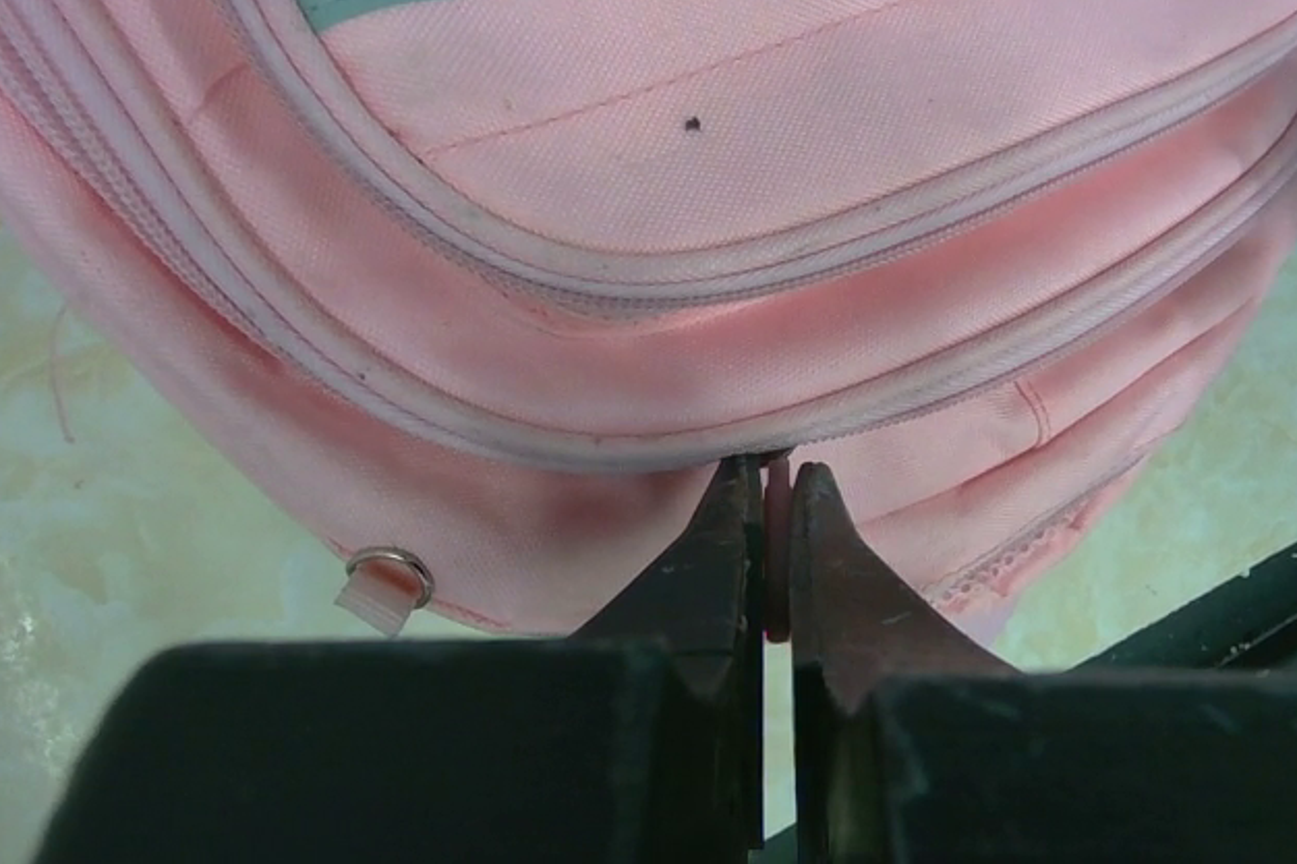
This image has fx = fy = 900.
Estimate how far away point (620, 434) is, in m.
0.134
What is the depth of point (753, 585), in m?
0.092
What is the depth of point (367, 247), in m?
0.119
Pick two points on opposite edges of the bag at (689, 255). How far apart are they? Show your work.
True size ≈ 22.0 cm
Edges: (32, 255), (1285, 255)
Size in pixels = 1285 - 32 = 1253 px
